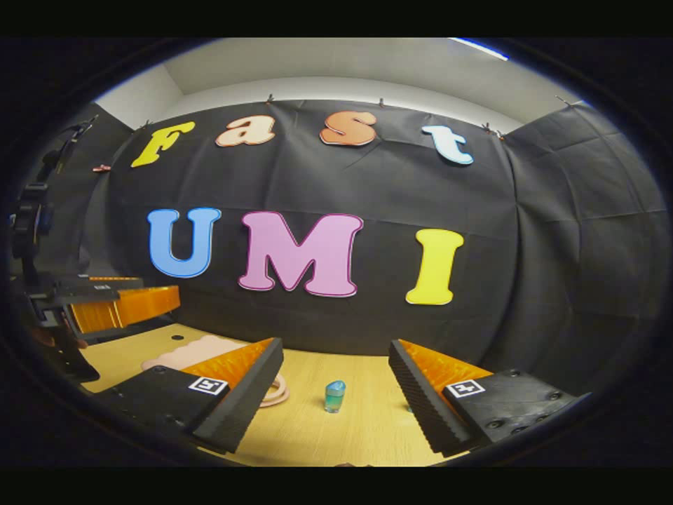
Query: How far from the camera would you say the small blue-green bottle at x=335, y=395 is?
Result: Around 342 millimetres
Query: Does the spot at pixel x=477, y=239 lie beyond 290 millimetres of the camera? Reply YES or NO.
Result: YES
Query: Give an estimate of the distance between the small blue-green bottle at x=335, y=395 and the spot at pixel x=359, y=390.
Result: Around 214 millimetres
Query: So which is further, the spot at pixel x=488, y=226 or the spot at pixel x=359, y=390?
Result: The spot at pixel x=488, y=226
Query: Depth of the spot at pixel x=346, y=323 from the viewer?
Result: Around 659 millimetres
